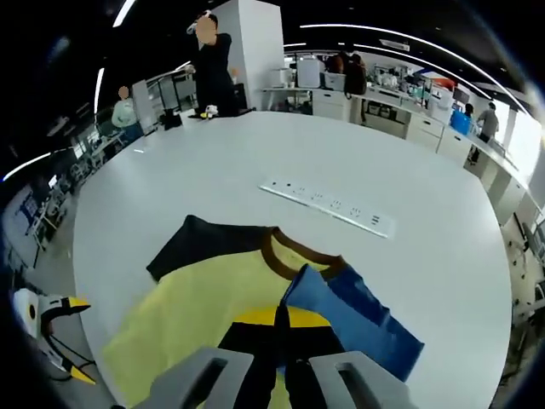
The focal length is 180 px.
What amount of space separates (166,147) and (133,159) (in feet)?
0.86

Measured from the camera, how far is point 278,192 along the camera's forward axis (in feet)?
1.27

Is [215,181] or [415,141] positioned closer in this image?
[215,181]

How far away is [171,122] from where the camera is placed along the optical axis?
0.99 m

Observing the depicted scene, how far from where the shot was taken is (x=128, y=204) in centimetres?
42.8

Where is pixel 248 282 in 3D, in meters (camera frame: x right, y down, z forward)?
(-0.043, 0.088, 0.244)

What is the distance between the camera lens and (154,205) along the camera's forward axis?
404 millimetres

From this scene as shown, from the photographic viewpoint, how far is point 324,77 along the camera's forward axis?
157.4cm

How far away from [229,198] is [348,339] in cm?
34.9

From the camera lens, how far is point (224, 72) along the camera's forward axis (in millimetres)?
1022

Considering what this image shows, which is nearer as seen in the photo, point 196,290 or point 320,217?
point 196,290

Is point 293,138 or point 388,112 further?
point 388,112

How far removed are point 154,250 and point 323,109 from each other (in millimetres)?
2206

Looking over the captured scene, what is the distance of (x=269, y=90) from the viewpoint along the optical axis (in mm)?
2110

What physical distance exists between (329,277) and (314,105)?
2195 mm

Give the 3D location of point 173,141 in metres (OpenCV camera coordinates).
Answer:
(-0.556, -0.421, 0.769)

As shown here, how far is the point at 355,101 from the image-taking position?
1.94m

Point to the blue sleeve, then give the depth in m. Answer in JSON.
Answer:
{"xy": [358, 319], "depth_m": 0.184}
